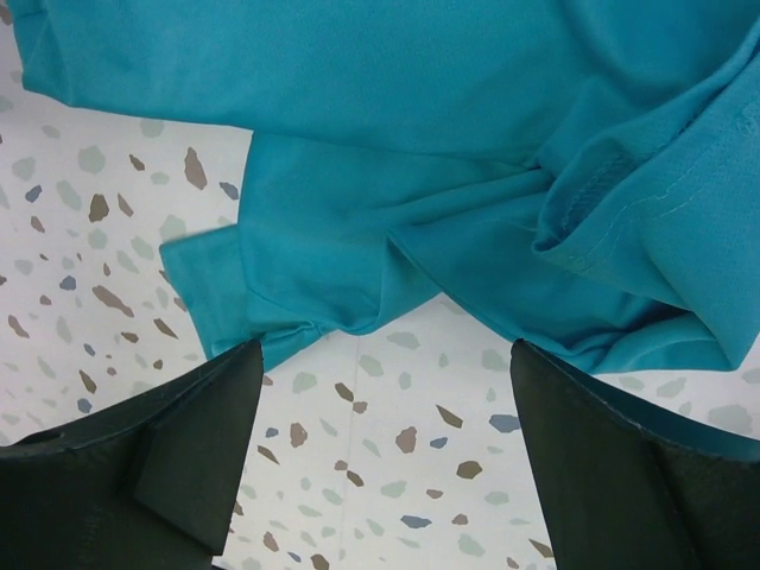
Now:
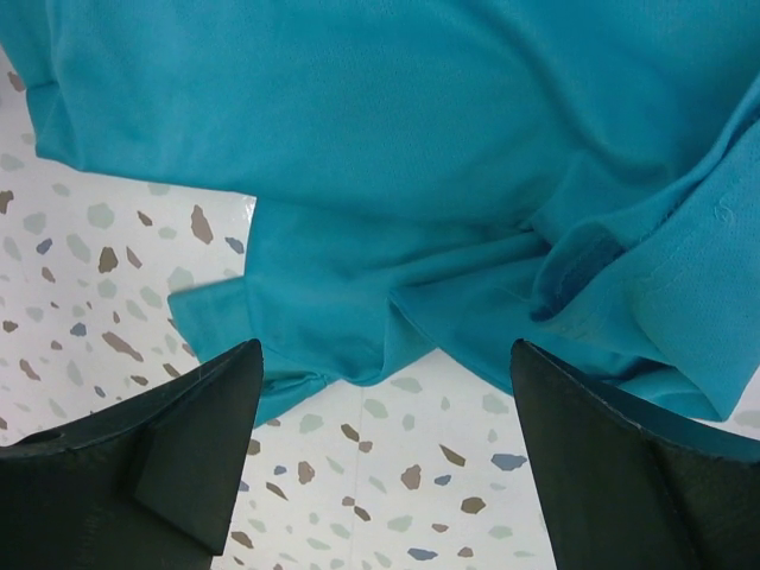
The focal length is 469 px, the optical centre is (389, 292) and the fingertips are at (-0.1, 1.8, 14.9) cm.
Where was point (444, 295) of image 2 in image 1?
[447, 233]
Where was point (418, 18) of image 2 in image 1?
out of view
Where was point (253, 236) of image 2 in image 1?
[248, 178]
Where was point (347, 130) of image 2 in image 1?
[348, 51]
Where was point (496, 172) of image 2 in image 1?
[503, 100]
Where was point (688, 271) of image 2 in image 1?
[706, 189]
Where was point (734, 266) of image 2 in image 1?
[756, 185]
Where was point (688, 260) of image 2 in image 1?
[706, 177]
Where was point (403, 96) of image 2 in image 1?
[407, 14]
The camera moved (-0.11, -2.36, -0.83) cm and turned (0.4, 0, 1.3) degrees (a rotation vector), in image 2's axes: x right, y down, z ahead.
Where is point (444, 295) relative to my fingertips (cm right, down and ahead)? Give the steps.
Match in image 1: (447, 233)
Lens distortion: small
With the camera's turn undone = (447, 233) rotated by (-0.4, 0, -1.3) degrees = (446, 235)
Parallax in y = 235 − 295 = -60 px
Pixels from centre = 235 − 292 = -57 px
Depth = (focal length × move down − pixels from centre × move ahead) / parallax = (469 × (-2.36) − (-57) × (-0.83)) / (-60) = (-1106.84 − 47.31) / (-60) = -1154.15 / (-60) = 19.2 cm
Right of the camera = (x − centre x) × depth / focal length = (444 − 389) × 19.2 / 469 = 2.3 cm
Down from the camera = (y − centre y) × depth / focal length = (295 − 292) × 19.2 / 469 = 0.1 cm
Offset = (right, down, depth) − fingertips = (2.3, 0.1, 19.2) − (-0.1, 1.8, 14.9) = (2.4, -1.7, 4.3) cm
Would the fingertips close on that exact spot? no
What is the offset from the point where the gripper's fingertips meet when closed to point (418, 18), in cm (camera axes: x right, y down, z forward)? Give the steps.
Match in image 1: out of view, so can't triangulate
Depth by eye ≈ 15.7 cm
Right of the camera = (x − centre x) × depth / focal length = (418 − 389) × 15.7 / 469 = 1.0 cm
Down from the camera = (y − centre y) × depth / focal length = (18 − 292) × 15.7 / 469 = -9.2 cm
Offset = (right, down, depth) − fingertips = (1.0, -9.2, 15.7) − (-0.1, 1.8, 14.9) = (1.1, -11.0, 0.8) cm
Would the fingertips close on that exact spot? no
